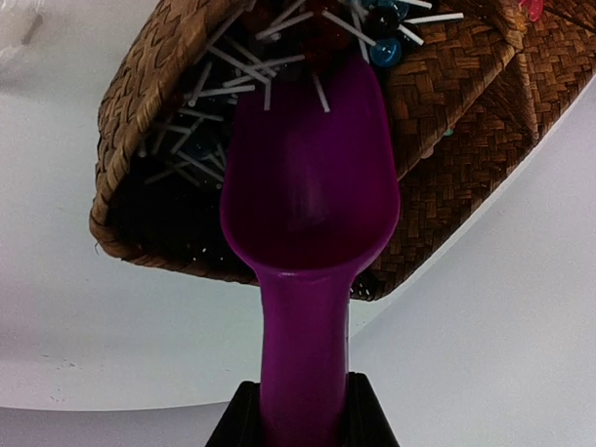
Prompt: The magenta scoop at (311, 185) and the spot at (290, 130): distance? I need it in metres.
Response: 0.023 m or so.

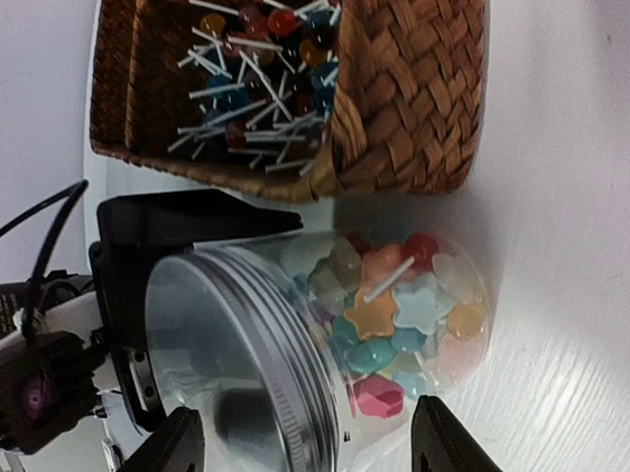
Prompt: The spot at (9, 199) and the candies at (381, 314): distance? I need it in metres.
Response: 0.718 m or so.

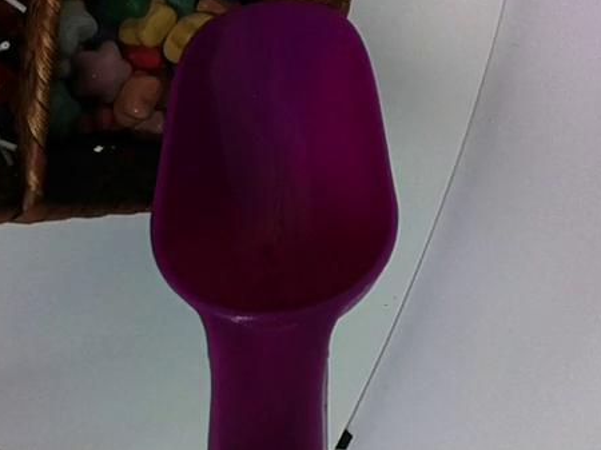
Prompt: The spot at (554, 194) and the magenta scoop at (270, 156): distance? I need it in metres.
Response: 0.325 m or so.

